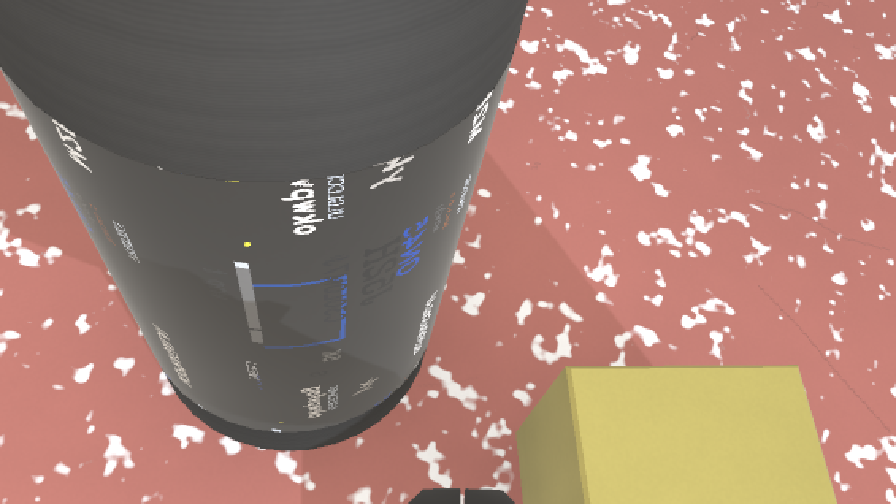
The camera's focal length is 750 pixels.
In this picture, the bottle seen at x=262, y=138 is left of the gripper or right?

Left

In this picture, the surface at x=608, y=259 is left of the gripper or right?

Right

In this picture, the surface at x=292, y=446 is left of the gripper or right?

Left

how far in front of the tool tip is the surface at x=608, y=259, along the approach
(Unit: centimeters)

Approximately 7.7cm

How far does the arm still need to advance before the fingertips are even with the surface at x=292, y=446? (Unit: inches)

Approximately 1.0in

